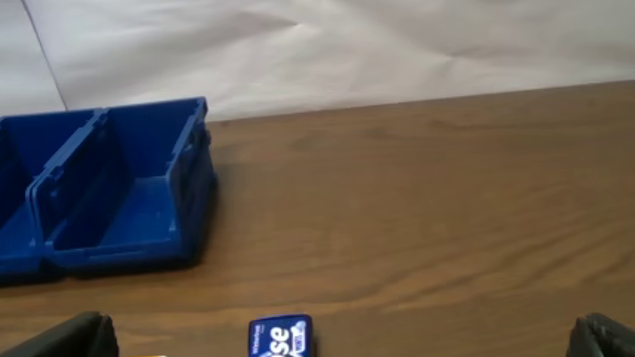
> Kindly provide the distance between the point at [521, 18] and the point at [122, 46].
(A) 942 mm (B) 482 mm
(B)
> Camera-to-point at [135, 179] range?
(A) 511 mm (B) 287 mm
(A)
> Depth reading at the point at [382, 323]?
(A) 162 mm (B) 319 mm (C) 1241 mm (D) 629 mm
(B)
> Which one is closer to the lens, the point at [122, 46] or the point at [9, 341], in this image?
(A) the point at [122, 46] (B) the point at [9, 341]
(B)
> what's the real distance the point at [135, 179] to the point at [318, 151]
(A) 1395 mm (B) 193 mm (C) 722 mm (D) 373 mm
(B)
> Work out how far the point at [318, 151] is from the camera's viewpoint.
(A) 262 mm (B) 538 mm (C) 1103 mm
(B)
